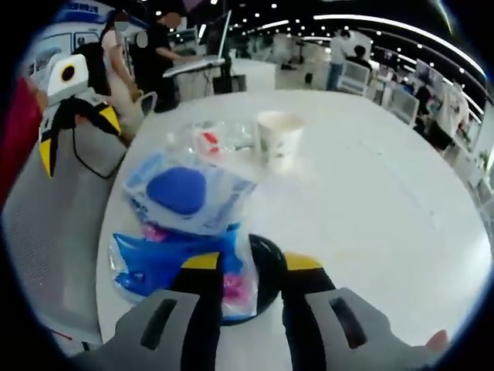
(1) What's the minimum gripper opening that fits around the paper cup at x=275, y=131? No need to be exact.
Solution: 58 mm.
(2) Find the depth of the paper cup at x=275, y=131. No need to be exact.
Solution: 206 mm.
